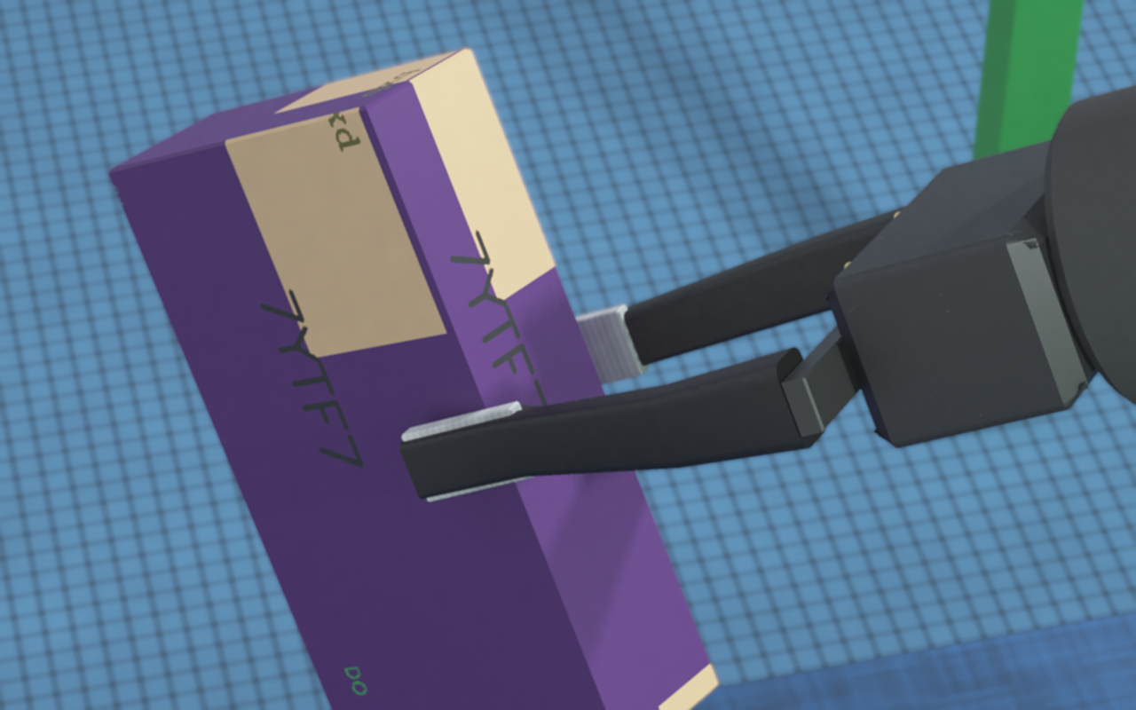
Point 784,222 vs point 1091,164: is the first one farther from the camera?
Yes
Point 944,180 vs point 627,382: is the first one farther from the camera?
No
Point 22,584 vs point 798,1: is the first one farther from the camera?
No
what is distance of point 121,469 to the camera
It's 234 centimetres away.
